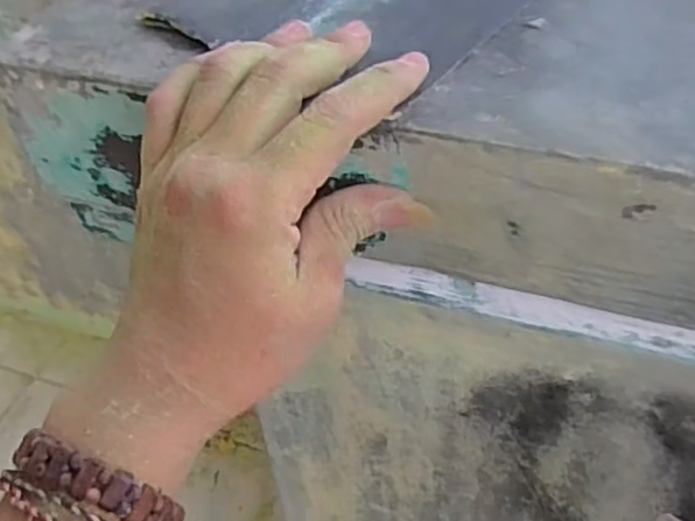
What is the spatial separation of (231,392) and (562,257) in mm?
126

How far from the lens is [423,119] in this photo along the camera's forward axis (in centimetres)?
24.5

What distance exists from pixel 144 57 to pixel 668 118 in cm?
19.6

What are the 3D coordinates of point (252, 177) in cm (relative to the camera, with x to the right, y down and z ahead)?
(-2.9, -2.5, 21.9)

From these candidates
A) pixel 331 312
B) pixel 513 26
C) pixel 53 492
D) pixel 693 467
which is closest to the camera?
pixel 53 492

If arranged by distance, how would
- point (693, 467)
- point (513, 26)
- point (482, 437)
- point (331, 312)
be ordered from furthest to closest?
1. point (482, 437)
2. point (693, 467)
3. point (513, 26)
4. point (331, 312)

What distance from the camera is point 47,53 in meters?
0.290

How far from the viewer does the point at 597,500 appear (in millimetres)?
433

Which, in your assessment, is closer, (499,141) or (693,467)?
(499,141)

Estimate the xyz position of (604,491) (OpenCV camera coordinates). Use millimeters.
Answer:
(154, 138, 424)

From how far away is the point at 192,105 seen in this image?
243 millimetres

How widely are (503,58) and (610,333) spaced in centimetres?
11.6

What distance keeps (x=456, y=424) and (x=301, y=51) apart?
263mm

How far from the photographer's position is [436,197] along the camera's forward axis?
25.7cm

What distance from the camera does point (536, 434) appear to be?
409mm

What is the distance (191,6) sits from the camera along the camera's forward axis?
294mm

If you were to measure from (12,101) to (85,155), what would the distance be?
35mm

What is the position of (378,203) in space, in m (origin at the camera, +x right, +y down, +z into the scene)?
(0.011, -0.021, 0.257)

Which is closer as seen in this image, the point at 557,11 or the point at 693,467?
the point at 557,11

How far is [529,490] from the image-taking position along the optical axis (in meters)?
0.450

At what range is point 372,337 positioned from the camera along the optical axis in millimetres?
398

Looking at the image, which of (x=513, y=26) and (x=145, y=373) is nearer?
(x=145, y=373)

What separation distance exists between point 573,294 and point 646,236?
41 millimetres
